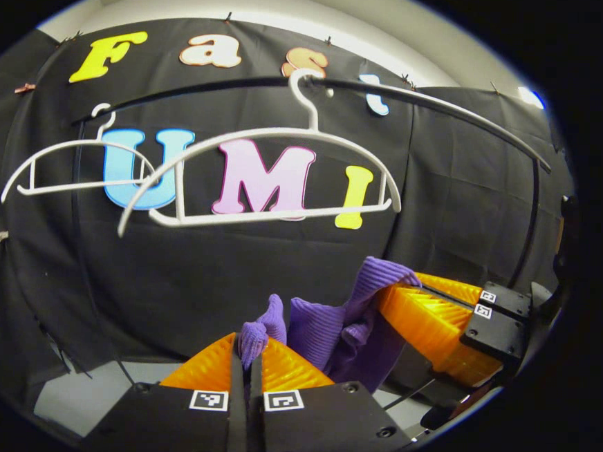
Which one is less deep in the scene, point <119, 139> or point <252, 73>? Point <119, 139>.
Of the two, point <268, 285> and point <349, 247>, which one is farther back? Point <349, 247>.
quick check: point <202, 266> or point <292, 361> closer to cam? Point <292, 361>.
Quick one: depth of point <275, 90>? Roughly 0.69 m.
